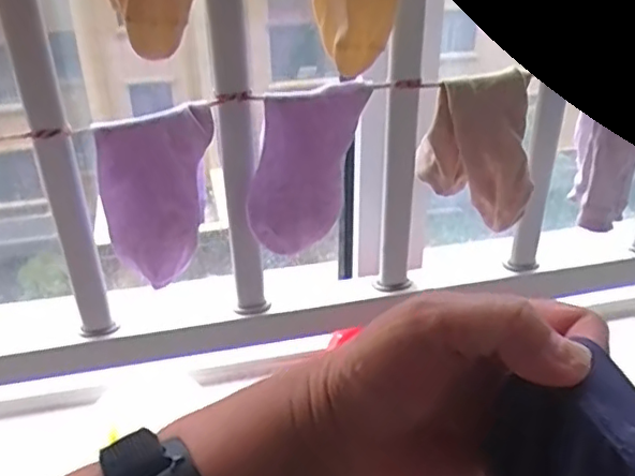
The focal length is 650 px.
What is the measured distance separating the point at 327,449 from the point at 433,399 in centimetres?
4.4

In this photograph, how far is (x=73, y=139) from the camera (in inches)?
17.66

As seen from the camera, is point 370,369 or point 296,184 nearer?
point 370,369

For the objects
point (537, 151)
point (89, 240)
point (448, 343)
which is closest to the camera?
point (448, 343)

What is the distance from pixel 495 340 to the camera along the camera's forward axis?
8.65 inches

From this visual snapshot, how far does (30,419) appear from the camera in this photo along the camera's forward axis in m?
0.649

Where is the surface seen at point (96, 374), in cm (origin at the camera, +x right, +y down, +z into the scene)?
(-22.2, 13.7, 65.6)

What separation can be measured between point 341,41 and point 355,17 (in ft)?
0.057

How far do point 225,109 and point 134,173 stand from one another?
0.251ft

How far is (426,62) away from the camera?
0.478 metres

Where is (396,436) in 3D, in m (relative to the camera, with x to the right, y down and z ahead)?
(0.030, 0.076, 0.250)

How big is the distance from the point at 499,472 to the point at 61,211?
1.088 ft

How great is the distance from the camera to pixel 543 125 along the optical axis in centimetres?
52.7

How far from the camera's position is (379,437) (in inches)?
9.80

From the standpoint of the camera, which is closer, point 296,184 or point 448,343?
point 448,343

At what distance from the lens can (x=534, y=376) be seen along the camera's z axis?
0.718 feet

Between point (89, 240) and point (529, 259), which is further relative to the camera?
point (529, 259)

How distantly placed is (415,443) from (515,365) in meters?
0.057

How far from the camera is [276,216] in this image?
496 mm

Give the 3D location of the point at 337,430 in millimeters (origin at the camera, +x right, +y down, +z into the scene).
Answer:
(7, 72, 245)

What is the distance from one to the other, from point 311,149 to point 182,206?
0.102m

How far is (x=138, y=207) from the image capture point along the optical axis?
0.464 m

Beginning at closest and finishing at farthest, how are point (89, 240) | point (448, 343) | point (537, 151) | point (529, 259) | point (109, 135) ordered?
point (448, 343), point (109, 135), point (89, 240), point (537, 151), point (529, 259)
